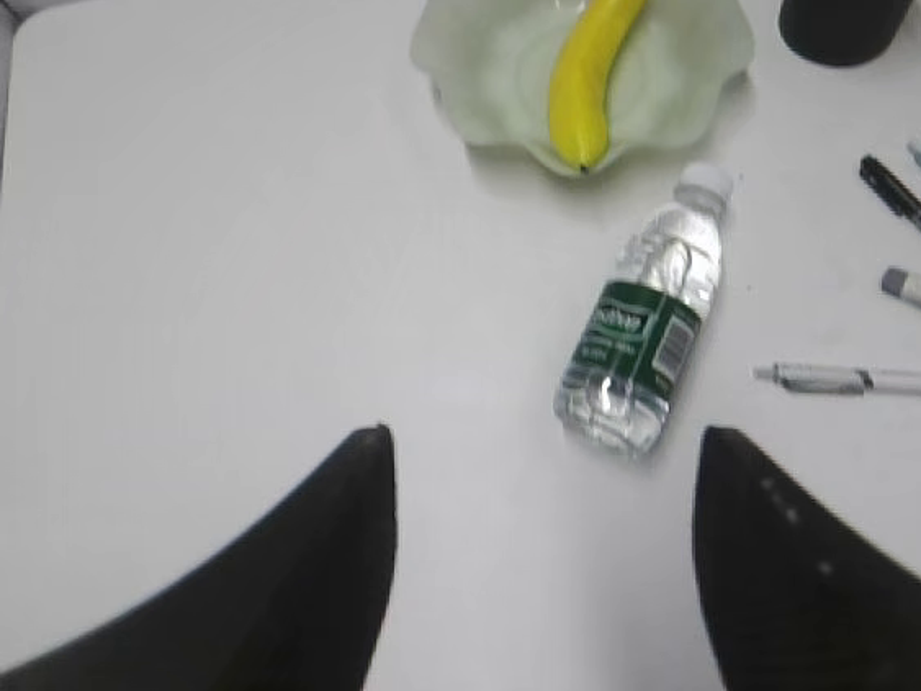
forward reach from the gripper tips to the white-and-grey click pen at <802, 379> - 0.314 m
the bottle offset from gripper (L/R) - 0.051 m right
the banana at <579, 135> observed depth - 0.491 m
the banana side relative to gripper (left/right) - right
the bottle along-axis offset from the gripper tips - 0.283 m
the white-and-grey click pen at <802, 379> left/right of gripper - right
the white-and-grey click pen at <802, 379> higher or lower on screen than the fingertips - higher
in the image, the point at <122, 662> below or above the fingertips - below
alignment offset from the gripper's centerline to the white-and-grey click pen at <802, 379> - 0.156 m right, 0.152 m down
